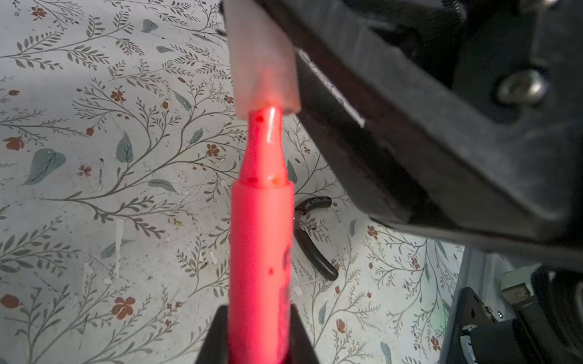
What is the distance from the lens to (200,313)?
0.739ft

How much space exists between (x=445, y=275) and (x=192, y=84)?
0.433 meters

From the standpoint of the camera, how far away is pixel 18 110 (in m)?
0.202

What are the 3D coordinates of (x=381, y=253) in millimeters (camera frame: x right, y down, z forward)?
(111, 82, 406)

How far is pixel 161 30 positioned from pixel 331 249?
33.1cm

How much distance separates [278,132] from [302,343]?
0.046m

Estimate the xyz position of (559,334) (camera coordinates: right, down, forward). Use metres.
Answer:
(0.239, 0.126, 0.316)

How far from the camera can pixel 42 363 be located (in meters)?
0.157

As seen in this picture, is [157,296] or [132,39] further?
[132,39]

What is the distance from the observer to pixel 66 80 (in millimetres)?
238

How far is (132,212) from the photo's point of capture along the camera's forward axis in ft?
0.740

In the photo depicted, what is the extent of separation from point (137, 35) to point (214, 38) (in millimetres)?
126

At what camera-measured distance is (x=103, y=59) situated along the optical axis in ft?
0.898

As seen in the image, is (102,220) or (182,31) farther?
(182,31)

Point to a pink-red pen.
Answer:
(260, 245)

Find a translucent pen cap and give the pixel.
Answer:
(256, 57)

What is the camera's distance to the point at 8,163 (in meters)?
0.184

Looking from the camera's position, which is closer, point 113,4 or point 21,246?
point 21,246

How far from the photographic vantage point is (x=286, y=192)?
67mm
